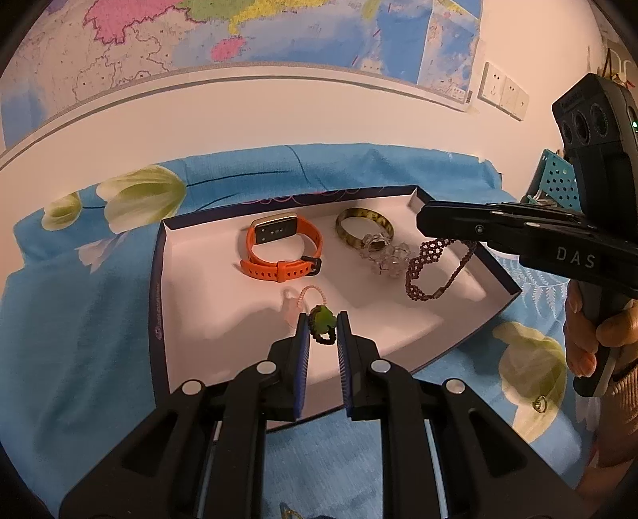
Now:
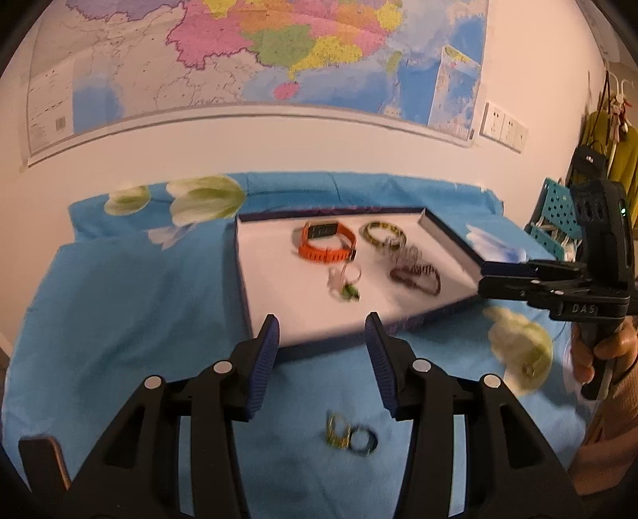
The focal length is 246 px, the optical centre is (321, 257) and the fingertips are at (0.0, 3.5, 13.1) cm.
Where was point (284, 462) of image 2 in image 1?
out of view
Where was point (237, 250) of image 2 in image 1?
[160, 271]
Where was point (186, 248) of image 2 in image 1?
[113, 269]
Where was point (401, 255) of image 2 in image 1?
[387, 259]
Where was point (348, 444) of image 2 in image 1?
out of view
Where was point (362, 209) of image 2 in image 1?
[333, 194]
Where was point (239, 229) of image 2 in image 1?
[167, 239]
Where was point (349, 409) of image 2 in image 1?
[311, 499]
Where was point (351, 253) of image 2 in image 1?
[315, 264]
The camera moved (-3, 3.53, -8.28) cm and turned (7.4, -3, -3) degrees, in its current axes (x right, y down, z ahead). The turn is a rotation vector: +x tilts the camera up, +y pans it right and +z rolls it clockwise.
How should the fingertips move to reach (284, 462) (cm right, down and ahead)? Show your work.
In image 1: out of view, so can't triangulate
Estimated depth ≈ 11.3 cm
Right of the camera ≈ -2.3 cm
Down from the camera ≈ 12.9 cm
From the fingertips = (right, down, depth) - fingertips = (-2.3, 12.9, 11.3) - (0.0, 3.5, 13.1) = (-2.3, 9.4, -1.8) cm
Between the fingers? no
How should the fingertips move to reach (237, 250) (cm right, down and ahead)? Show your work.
In image 1: (160, 271)
Lens distortion: too large to triangulate
Estimated depth ≈ 23.8 cm
Right of the camera ≈ -8.5 cm
Down from the camera ≈ -0.7 cm
From the fingertips = (right, down, depth) - fingertips = (-8.5, -0.7, 23.8) - (0.0, 3.5, 13.1) = (-8.5, -4.2, 10.7) cm
Between the fingers? no
